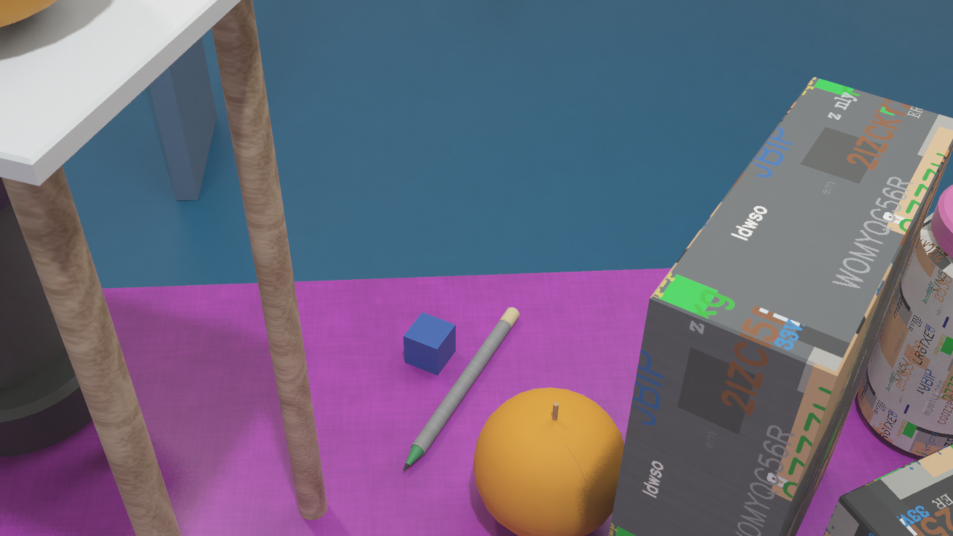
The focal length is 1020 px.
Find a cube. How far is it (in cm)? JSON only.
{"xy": [429, 343], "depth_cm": 56.8}
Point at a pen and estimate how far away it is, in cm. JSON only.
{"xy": [461, 386], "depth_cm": 56.3}
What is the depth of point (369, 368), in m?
0.584
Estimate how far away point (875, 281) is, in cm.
32.1
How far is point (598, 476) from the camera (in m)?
0.461
